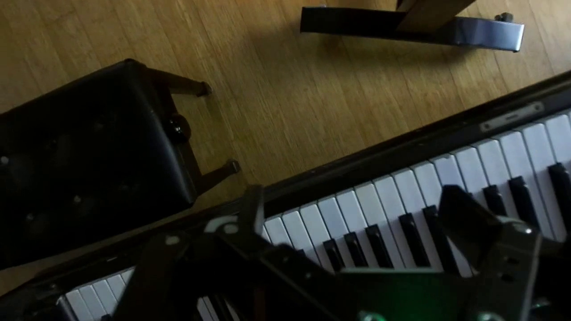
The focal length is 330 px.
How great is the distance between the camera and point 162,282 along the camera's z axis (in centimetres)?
8.8

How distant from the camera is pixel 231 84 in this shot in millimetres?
1166

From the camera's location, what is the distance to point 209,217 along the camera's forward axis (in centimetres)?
45.2

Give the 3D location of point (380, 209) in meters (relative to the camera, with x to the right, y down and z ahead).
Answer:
(0.108, 0.056, 0.385)

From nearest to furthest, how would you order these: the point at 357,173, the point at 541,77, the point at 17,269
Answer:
the point at 357,173 < the point at 541,77 < the point at 17,269

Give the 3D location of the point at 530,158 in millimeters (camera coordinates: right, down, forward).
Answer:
(265, -3, 358)

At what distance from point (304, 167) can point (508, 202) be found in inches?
31.78

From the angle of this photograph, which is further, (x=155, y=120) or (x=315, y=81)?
(x=315, y=81)

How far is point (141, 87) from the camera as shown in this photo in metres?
0.705

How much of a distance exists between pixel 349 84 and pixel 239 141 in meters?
0.430

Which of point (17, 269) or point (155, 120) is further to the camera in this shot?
point (17, 269)

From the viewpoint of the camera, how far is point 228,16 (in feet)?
3.749

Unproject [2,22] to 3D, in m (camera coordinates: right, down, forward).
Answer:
(-1.100, -0.537, 1.265)

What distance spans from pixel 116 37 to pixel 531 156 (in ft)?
4.329

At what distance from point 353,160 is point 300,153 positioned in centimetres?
72.3

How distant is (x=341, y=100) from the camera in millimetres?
1112

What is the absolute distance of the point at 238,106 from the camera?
1.169 metres

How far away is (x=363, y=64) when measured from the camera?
1.092m

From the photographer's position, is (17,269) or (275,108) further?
(17,269)

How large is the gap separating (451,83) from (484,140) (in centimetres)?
78.8

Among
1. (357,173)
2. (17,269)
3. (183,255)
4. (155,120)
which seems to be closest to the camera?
(183,255)

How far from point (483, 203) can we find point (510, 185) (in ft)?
0.111

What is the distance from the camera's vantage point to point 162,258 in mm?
98
